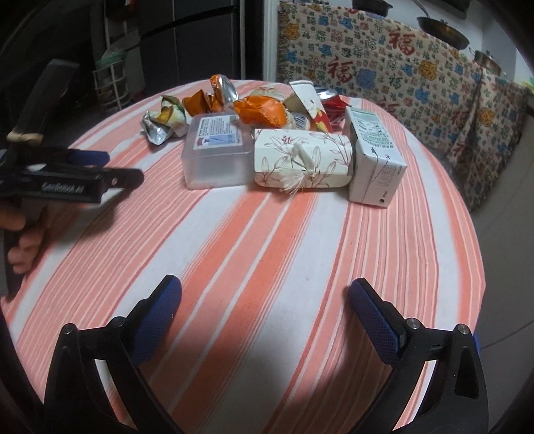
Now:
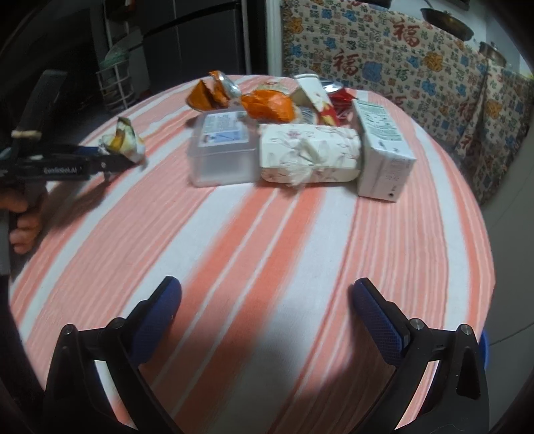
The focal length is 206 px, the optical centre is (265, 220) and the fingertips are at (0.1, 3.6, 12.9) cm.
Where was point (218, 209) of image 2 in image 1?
[212, 211]
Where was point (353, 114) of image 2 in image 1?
[346, 121]
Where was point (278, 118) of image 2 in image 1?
[270, 123]
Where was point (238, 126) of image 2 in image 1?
[231, 129]
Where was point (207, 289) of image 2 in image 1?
[201, 290]
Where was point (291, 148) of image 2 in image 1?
[284, 153]
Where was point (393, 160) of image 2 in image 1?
[385, 166]
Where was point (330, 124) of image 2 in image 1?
[323, 130]
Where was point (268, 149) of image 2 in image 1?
[262, 154]
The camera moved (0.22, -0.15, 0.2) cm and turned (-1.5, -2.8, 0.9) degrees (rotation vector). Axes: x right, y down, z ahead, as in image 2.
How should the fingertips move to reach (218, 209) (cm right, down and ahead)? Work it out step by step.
In image 1: (212, 211)
Lens distortion: small
With the camera's turn undone = (212, 211) rotated by (1.5, 2.8, -0.9) degrees = (222, 206)
Disparity in x = 222 − 218 = 4 px, too small to triangulate
Estimated depth ≈ 14.9 cm
Right of the camera = (x − centre x) × depth ÷ focal length = (218 − 265) × 14.9 ÷ 206 = -3.4 cm
Down from the camera = (y − centre y) × depth ÷ focal length = (209 − 220) × 14.9 ÷ 206 = -0.8 cm
From the fingertips = (right, down, depth) − fingertips = (-3.4, -0.8, 14.9) − (0.1, 3.6, 12.9) = (-3.5, -4.4, 2.0) cm
Would the fingertips close on that exact spot? no
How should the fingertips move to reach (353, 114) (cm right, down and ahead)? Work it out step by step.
In image 1: (346, 121)
Lens distortion: too large to triangulate
Estimated depth ≈ 17.8 cm
Right of the camera ≈ 9.2 cm
Down from the camera ≈ -10.9 cm
From the fingertips = (right, down, depth) − fingertips = (9.2, -10.9, 17.8) − (0.1, 3.6, 12.9) = (9.1, -14.5, 4.9) cm
Would the fingertips close on that exact spot? no
